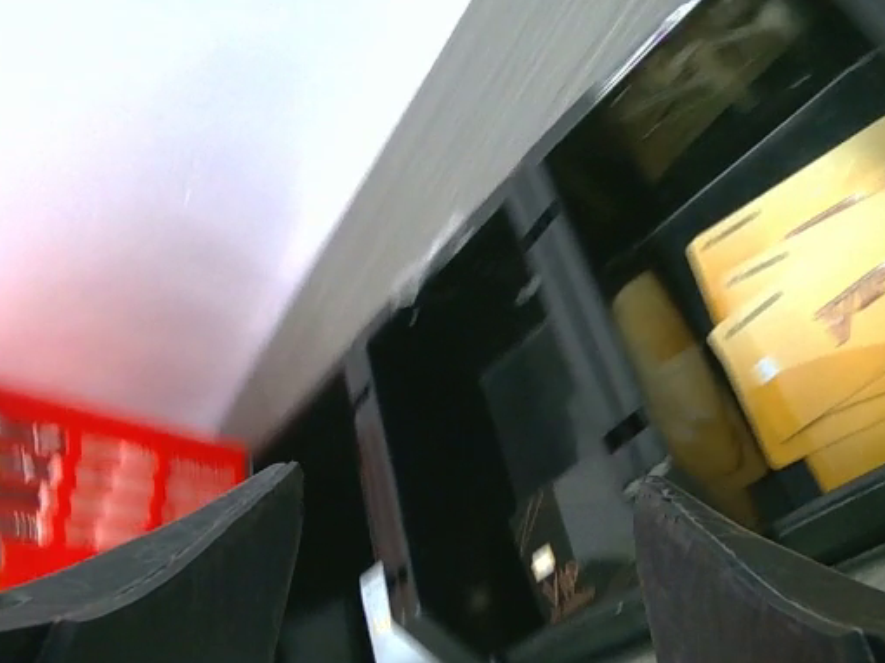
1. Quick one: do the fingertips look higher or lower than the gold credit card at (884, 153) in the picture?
Lower.
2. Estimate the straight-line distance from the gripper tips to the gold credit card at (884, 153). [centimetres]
20.0 centimeters.
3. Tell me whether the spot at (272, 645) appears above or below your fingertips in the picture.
Below.
